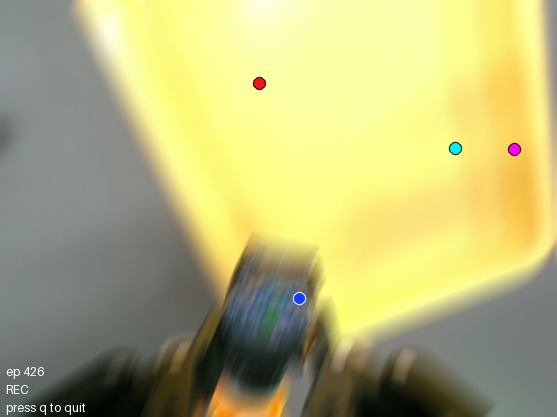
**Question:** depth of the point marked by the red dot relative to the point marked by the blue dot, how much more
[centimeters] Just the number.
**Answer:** 11.1

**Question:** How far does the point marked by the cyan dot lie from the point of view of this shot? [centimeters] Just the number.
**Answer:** 27.2

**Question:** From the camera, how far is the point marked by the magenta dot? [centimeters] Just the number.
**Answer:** 27.0

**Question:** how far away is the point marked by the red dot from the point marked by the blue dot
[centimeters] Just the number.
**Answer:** 16.6

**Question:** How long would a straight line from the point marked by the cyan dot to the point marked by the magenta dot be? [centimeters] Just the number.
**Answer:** 4.7

